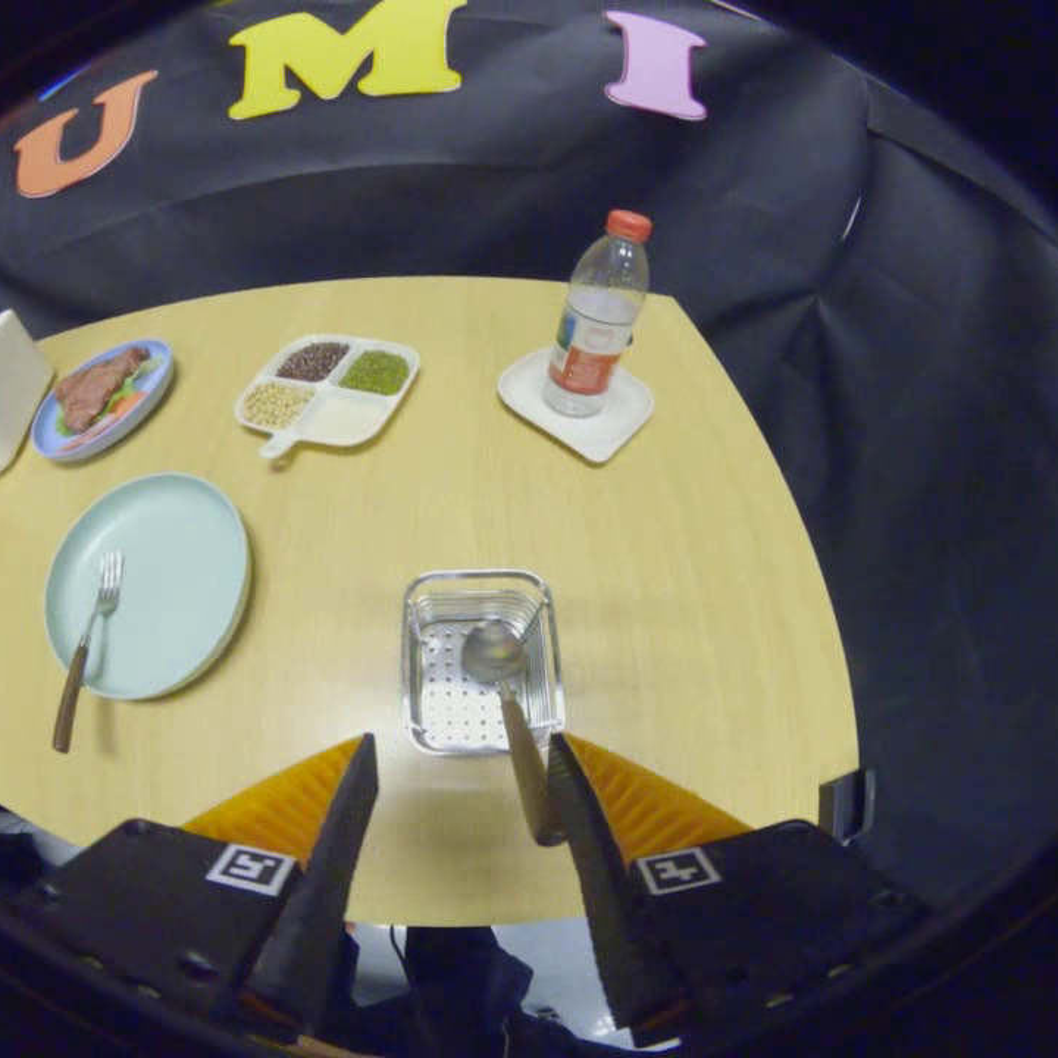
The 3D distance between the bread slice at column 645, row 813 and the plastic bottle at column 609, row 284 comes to 0.359 meters.
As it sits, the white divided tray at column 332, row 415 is 0.024 meters tall.
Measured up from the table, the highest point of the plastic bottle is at 0.220 meters.
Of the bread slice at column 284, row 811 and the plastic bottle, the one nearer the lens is the bread slice.
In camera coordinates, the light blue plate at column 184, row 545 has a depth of 0.333 meters.
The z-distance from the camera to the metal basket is 0.277 meters.
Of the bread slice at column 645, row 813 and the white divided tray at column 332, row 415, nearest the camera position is the bread slice.
